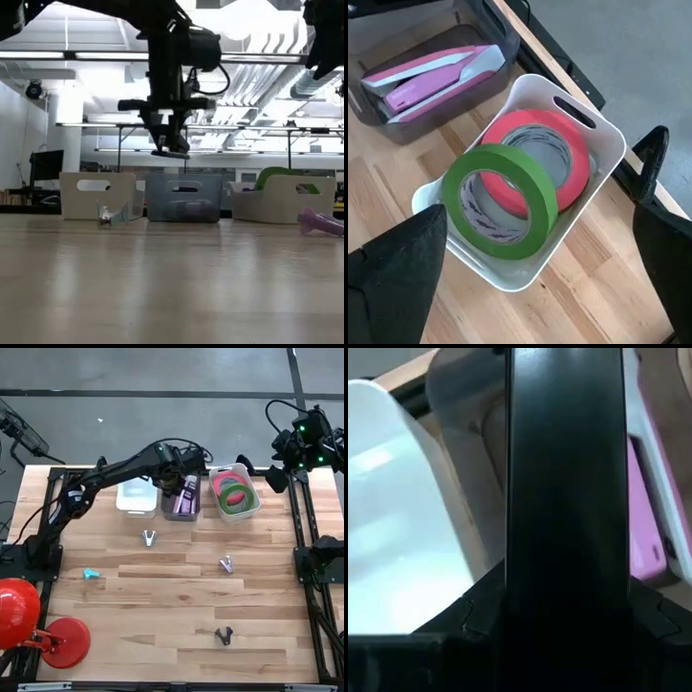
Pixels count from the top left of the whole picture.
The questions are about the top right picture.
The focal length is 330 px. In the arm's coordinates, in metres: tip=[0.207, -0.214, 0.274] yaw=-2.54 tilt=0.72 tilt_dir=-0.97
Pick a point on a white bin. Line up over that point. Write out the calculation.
White bin: pixel (597, 129)
Going straight down, the gripper lands at: (523, 262)
Offset right in the picture ≈ 0.079 m
Offset up in the picture ≈ 0.138 m
Picture right, in the arm's axes = (cos(yaw), sin(yaw)) = (cos(-2.54), sin(-2.54)) = (-0.824, -0.566)
Picture up, in the arm's axes = (-sin(yaw), cos(yaw)) = (0.566, -0.824)
Move = offset right · picture right + offset up · picture up = 0.079 · (-0.824, -0.566) + 0.138 · (0.566, -0.824) = (0.013, -0.158) m
New position = tip + move = (0.207, -0.214) + (0.013, -0.158) = (0.220, -0.372) m
Length of the move = √(0.013² + (-0.158)²) = 0.159 m
Lined up to begin with (within 0.02 m)? 0.159 ≥ 0.02, so no
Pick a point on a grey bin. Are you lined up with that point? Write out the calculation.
Grey bin: pixel (348, 51)
Going straight down, the gripper lands at: (523, 262)
Offset right in the picture ≈ -0.217 m
Offset up in the picture ≈ 0.249 m
Picture right, in the arm's axes = (cos(yaw), sin(yaw)) = (cos(-2.54), sin(-2.54)) = (-0.824, -0.566)
Picture up, in the arm's axes = (-sin(yaw), cos(yaw)) = (0.566, -0.824)
Move = offset right · picture right + offset up · picture up = -0.217 · (-0.824, -0.566) + 0.249 · (0.566, -0.824) = (0.320, -0.082) m
New position = tip + move = (0.207, -0.214) + (0.320, -0.082) = (0.527, -0.296) m
Length of the move = √(0.320² + (-0.082)²) = 0.330 m
Lined up (within 0.02 m)? 0.330 ≥ 0.02, so no
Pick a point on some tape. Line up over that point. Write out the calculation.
Tape: pixel (510, 197)
Going straight down, the gripper lands at: (523, 262)
Offset right in the picture ≈ -0.013 m
Offset up in the picture ≈ 0.064 m
Picture right, in the arm's axes = (cos(yaw), sin(yaw)) = (cos(-2.54), sin(-2.54)) = (-0.824, -0.566)
Picture up, in the arm's axes = (-sin(yaw), cos(yaw)) = (0.566, -0.824)
Move = offset right · picture right + offset up · picture up = -0.013 · (-0.824, -0.566) + 0.064 · (0.566, -0.824) = (0.047, -0.045) m
New position = tip + move = (0.207, -0.214) + (0.047, -0.045) = (0.254, -0.259) m
Length of the move = √(0.047² + (-0.045)²) = 0.065 m
Lined up to begin with (within 0.02 m)? 0.065 ≥ 0.02, so no
